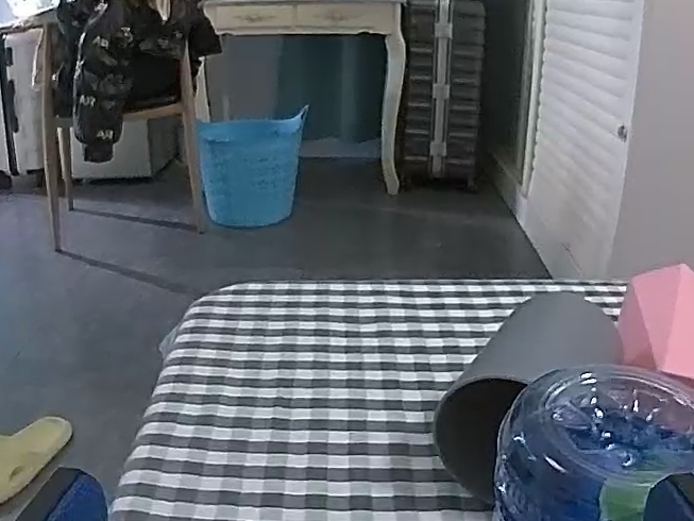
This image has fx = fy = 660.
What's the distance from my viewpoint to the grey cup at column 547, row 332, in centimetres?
Its depth is about 29.4 cm.

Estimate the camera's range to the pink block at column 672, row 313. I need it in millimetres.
332 mm, roughly.

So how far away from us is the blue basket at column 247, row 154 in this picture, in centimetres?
Its depth is about 187.7 cm.

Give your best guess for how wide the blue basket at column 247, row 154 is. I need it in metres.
I'd say 0.300 m.

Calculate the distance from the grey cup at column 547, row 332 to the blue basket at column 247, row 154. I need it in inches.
That's roughly 66.8 in.

